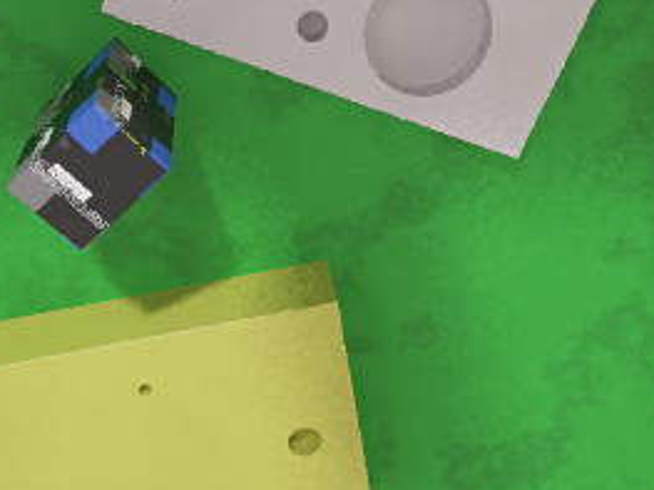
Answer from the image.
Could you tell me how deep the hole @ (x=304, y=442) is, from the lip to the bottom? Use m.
0.014 meters

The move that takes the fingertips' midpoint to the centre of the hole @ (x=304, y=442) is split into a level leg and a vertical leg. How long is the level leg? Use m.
0.183 meters

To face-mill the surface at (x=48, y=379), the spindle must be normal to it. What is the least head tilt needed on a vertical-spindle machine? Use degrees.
0°

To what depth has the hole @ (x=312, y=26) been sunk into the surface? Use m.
0.012 meters

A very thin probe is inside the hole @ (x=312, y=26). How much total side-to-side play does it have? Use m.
0.012 meters

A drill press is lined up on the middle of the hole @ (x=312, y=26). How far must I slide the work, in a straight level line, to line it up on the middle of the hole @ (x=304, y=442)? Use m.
0.177 meters

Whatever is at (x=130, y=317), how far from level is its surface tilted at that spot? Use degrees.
90°

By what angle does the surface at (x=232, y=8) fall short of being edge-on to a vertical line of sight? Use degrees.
90°

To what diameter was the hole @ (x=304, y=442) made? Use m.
0.015 meters

